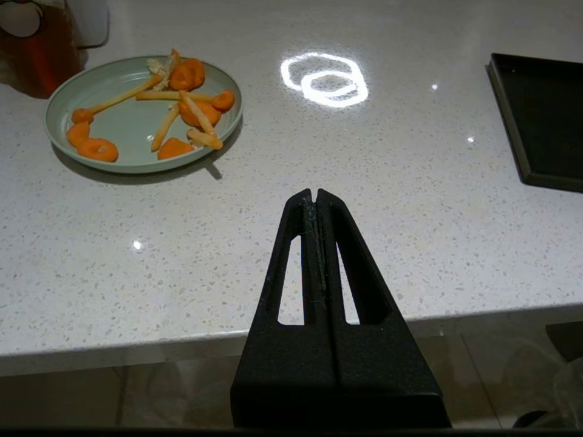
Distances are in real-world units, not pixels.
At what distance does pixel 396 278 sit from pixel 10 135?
1.333ft

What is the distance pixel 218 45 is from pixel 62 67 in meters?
0.207

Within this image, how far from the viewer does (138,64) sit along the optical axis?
46.9cm

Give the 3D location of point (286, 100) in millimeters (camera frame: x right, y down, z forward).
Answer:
(-7, -139, 471)

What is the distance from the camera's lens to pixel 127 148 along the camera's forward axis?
39.0cm

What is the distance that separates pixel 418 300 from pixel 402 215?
0.283 feet

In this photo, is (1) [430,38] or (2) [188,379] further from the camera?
(2) [188,379]

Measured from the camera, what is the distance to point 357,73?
524 mm

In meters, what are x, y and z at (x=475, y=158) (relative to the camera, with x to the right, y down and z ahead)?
(0.190, -0.062, 0.419)

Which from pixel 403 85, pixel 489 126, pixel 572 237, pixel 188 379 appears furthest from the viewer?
pixel 188 379

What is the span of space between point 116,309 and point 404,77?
441mm

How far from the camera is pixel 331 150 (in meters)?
0.414

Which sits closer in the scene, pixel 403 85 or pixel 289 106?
pixel 289 106

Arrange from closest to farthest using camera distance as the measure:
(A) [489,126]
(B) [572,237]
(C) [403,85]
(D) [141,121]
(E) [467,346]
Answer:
(B) [572,237]
(D) [141,121]
(A) [489,126]
(C) [403,85]
(E) [467,346]

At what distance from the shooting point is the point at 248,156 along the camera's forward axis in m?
0.399

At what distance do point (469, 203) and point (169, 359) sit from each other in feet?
0.965

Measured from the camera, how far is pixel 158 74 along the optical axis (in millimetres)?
460

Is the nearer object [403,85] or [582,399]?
[403,85]

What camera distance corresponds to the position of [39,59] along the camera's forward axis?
0.412 metres

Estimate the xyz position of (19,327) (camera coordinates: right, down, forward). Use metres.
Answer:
(-0.191, 0.076, 0.270)

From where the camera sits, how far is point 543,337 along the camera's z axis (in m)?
1.242

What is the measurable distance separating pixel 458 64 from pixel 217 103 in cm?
34.7

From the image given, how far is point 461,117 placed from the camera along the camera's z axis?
18.49 inches
